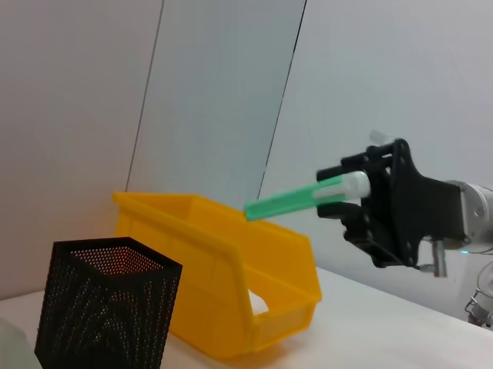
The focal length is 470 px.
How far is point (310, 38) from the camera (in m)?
0.916
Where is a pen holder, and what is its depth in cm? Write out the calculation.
Pixel: (104, 314)
Edge pixels: (44, 295), (171, 317)
Size in pixels = √((171 − 44)² + (317 − 295)²) = 129 px
Actual size ≈ 9.8 cm
Distance from the camera = focal length × actual size ÷ size in pixels = 470 × 9.8 ÷ 129 = 35.7 cm
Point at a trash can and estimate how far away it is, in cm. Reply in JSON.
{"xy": [231, 284], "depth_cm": 43.9}
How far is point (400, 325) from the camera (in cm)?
68.8
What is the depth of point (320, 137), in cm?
91.7
